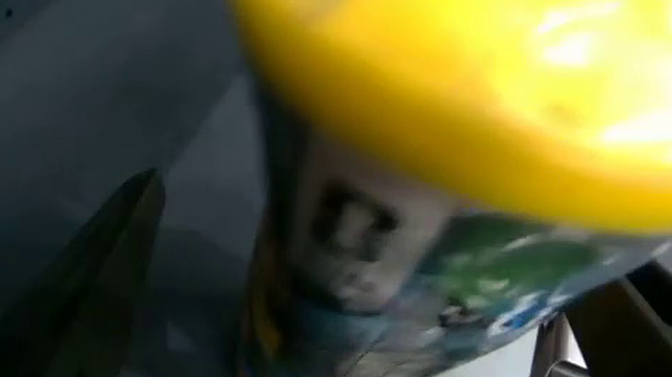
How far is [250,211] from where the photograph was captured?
0.871ft

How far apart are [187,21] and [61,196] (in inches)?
6.70

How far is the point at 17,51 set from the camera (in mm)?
305

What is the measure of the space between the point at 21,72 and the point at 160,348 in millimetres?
210

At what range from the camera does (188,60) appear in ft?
1.07

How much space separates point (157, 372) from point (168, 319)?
0.082ft

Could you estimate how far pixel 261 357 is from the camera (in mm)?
139

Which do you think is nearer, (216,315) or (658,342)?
(658,342)

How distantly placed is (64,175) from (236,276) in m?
0.12

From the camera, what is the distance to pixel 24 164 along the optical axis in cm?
25.7

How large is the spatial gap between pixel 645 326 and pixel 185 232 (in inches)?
8.51

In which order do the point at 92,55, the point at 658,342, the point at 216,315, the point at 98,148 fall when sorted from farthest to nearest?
the point at 92,55
the point at 98,148
the point at 216,315
the point at 658,342

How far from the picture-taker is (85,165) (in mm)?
264

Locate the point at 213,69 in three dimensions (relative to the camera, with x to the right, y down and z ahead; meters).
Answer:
(-0.086, -0.083, 0.326)

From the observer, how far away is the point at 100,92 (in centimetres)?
29.7

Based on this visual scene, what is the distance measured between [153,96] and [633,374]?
0.29 m

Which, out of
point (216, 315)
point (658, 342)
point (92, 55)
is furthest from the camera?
point (92, 55)

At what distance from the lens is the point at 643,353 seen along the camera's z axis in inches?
3.37

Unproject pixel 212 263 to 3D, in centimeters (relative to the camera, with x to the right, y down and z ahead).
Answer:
(-6.6, 4.0, 24.4)

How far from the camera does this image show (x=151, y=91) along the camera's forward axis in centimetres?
30.5

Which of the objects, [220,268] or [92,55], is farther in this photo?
[92,55]

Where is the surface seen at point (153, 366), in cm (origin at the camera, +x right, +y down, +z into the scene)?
(-8.6, 8.3, 21.0)
